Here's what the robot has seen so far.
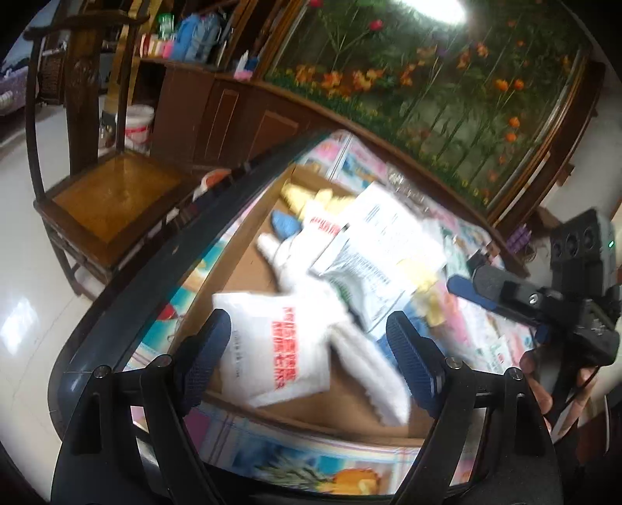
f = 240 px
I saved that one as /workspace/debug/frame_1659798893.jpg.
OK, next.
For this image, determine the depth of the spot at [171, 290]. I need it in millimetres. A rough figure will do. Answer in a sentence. From the viewpoint of this photo, the spot at [171, 290] is 159 millimetres away.
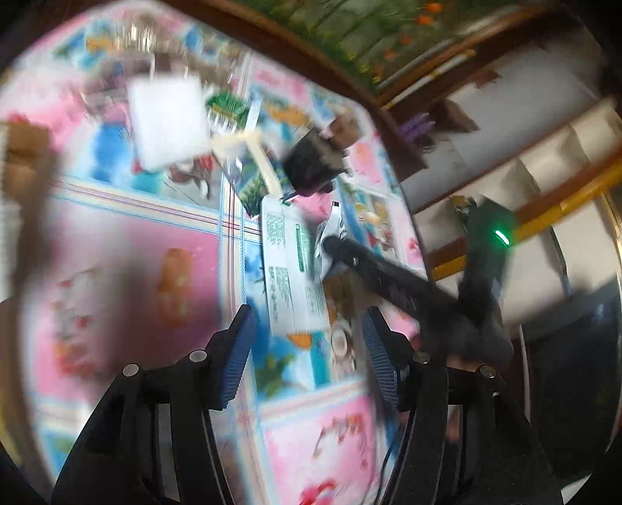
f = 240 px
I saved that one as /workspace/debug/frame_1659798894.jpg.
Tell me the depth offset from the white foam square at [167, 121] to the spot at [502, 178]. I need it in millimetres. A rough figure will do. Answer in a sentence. Taking the white foam square at [167, 121] as the reference, the spot at [502, 178] is farther away by 853 millimetres.
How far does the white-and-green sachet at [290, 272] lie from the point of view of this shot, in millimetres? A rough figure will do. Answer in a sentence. Seen from the camera, the white-and-green sachet at [290, 272] lies at a depth of 210 millimetres.
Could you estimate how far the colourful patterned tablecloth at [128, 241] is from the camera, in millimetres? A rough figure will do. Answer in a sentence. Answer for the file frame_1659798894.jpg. From the lens, the colourful patterned tablecloth at [128, 241] is about 124 millimetres away.
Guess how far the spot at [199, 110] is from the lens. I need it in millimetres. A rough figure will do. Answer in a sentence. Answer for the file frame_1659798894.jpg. The image puts the spot at [199, 110] at a depth of 163 millimetres.
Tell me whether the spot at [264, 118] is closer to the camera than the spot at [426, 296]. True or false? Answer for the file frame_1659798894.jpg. false
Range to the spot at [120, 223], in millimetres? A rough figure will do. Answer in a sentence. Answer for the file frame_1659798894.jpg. The spot at [120, 223] lies at roughly 123 millimetres from the camera.
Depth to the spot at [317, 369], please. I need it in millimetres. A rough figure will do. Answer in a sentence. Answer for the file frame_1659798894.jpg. Looking through the camera, the spot at [317, 369] is about 187 millimetres away.
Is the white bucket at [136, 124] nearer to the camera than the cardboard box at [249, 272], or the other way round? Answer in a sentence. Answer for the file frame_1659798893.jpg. In the depth comparison of the cardboard box at [249, 272] and the white bucket at [136, 124], the closer one is the cardboard box.
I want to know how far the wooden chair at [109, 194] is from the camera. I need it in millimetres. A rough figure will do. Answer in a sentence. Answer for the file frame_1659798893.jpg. The distance between the lens and the wooden chair at [109, 194] is 476 millimetres.
